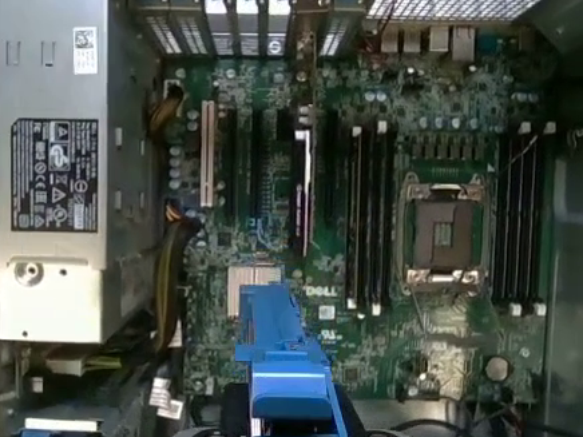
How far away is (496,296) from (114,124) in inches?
13.32

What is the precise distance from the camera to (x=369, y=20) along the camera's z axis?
40.9 cm

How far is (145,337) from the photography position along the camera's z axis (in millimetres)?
397

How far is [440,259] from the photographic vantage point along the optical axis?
0.45m

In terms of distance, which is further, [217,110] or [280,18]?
[217,110]

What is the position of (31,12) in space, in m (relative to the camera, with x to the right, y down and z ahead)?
(-0.145, -0.115, 0.285)

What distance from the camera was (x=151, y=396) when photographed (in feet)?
1.25

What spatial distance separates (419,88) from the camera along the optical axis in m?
0.45

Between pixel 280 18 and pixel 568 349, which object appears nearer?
pixel 280 18

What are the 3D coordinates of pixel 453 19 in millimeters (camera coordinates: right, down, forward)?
(120, -148, 407)

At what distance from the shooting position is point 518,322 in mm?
461

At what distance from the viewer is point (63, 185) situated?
29.0 cm

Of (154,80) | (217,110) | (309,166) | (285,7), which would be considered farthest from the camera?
(217,110)

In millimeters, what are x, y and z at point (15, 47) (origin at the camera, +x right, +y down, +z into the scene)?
(-156, -97, 286)

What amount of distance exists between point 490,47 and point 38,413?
43.8 cm

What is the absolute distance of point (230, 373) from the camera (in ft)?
1.47

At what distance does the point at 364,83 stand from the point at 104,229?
0.26m

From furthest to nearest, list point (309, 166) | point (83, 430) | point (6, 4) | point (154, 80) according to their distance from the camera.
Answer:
point (154, 80) → point (309, 166) → point (83, 430) → point (6, 4)

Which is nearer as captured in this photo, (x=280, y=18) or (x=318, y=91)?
(x=280, y=18)

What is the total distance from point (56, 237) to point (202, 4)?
17.0cm

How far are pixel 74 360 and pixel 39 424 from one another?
0.06 meters

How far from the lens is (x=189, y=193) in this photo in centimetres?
43.9

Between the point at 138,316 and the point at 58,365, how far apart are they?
6.5cm
